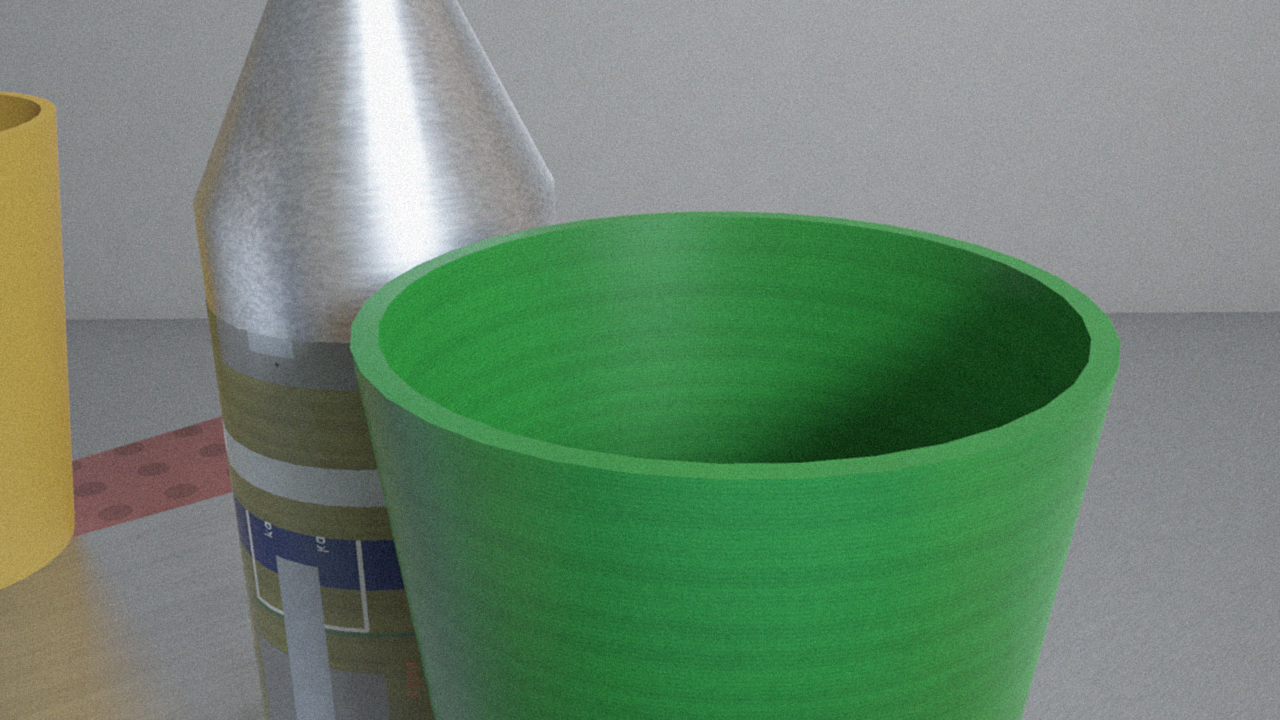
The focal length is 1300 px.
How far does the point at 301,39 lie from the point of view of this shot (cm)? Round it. 19 centimetres
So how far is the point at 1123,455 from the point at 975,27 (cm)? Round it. 84 centimetres
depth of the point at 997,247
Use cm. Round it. 248 centimetres
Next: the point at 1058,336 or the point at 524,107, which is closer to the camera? The point at 1058,336
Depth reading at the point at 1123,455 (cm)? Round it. 195 centimetres
